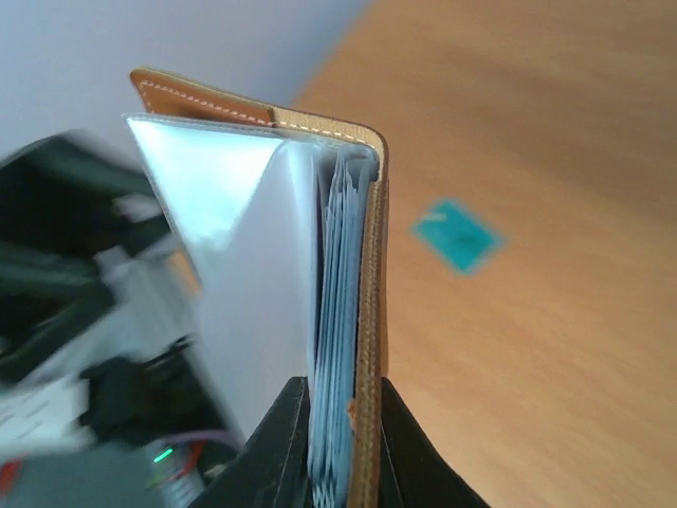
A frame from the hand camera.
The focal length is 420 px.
The z-distance from the camera to the point at [617, 306] is 337 mm.
The image puts the point at [535, 187] at a depth of 402 mm.
Comparing how far the point at [469, 321] and the point at [471, 59] are from the camera, the farther is the point at [471, 59].
The vector from the point at [535, 187] to the point at [469, 321] has a length of 145 mm.
From the viewpoint of this photo, the point at [496, 92] is 458 mm away.
